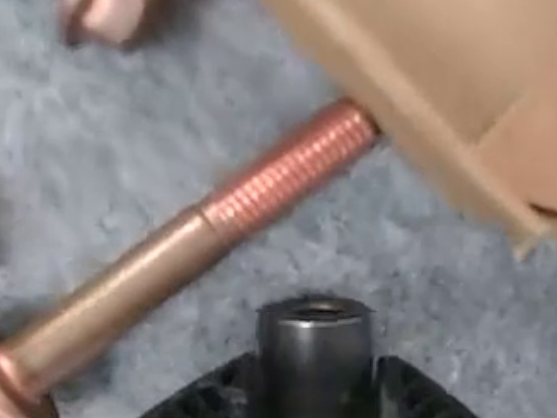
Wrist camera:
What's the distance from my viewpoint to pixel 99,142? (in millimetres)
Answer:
The depth of pixel 99,142 is 123mm.
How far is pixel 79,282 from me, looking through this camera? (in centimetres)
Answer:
Pixel 79,282 sits 12.4cm from the camera.
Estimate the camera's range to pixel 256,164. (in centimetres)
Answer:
Looking through the camera, pixel 256,164 is about 11.9cm away.
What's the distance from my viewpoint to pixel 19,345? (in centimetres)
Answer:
Pixel 19,345 appears at a camera distance of 11.2cm.
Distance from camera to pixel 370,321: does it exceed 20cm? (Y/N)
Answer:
N
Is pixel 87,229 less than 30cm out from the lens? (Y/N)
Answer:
Y
